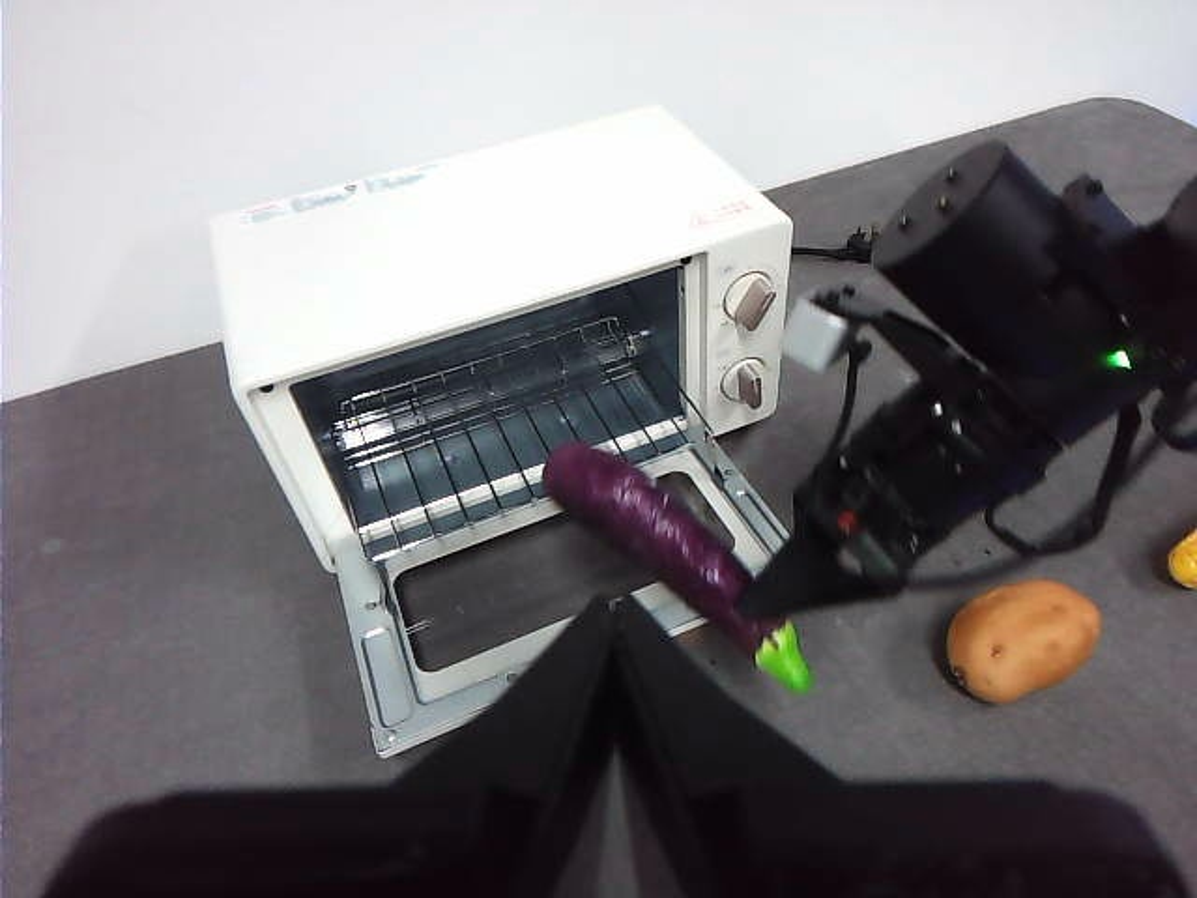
In real life, the potato at (1020, 637) is about 0.092 m long.
The eggplant sits 0.511 m from the camera.
